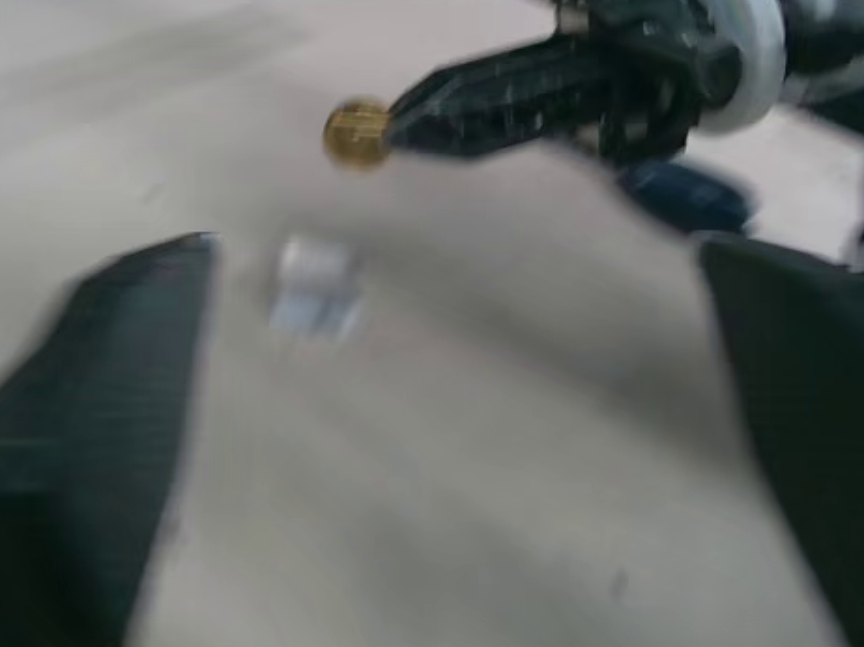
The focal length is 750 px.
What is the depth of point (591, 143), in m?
0.265
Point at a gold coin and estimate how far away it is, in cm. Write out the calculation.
Pixel: (354, 133)
Endpoints: (356, 100), (356, 169)
Apparent span = 169 − 100 = 69 px
Physical span ≈ 2.4 cm
Distance from the camera = focal length × physical span ÷ apparent span = 750 × 2.4 ÷ 69 = 26.1 cm
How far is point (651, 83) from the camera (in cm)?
24.4
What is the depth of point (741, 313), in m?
0.093
